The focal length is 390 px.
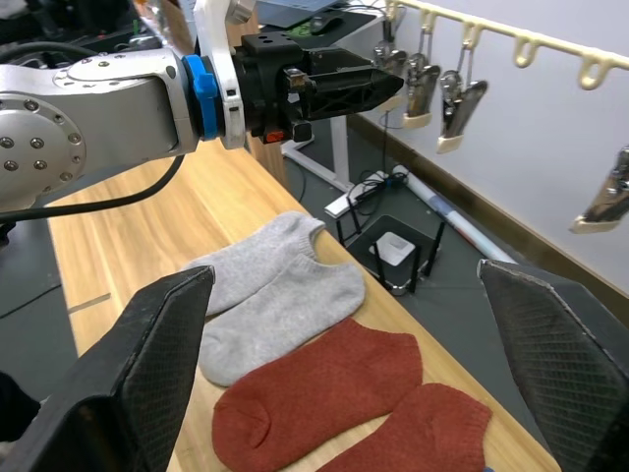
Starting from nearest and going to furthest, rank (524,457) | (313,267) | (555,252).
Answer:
(524,457), (313,267), (555,252)

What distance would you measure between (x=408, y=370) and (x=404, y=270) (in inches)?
31.38

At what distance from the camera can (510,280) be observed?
0.294ft

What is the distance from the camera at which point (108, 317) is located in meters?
0.411

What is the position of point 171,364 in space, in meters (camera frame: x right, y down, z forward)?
(-0.028, 0.025, 0.074)

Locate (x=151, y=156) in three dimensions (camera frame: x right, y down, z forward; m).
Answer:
(-0.099, -0.046, 0.234)

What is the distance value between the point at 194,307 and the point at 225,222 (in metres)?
0.412

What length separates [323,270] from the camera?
0.421 m

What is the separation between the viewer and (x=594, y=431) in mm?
63

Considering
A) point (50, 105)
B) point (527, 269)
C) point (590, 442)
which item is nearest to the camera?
point (590, 442)

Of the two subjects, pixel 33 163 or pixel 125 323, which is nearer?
pixel 125 323

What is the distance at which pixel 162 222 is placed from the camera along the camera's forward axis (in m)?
0.501

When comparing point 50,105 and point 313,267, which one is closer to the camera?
point 50,105

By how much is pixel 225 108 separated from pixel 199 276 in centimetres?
16.2

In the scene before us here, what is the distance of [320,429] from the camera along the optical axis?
0.319m

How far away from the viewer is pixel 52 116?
186mm

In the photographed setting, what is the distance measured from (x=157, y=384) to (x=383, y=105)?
272 millimetres

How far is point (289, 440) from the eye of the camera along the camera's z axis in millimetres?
313

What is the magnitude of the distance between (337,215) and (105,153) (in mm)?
1145

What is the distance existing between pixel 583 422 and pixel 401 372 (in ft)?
0.981

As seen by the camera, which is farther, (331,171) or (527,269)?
(331,171)

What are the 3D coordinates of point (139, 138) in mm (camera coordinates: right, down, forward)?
(-101, -55, 221)

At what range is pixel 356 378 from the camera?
1.134 ft
